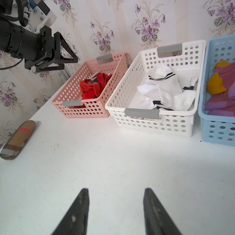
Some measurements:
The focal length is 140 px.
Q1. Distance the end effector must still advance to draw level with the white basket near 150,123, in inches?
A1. 8.9

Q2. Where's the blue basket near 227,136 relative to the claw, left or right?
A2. right

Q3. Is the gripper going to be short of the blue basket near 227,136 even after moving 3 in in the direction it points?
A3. Yes

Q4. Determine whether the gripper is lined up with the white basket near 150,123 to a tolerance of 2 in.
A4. No

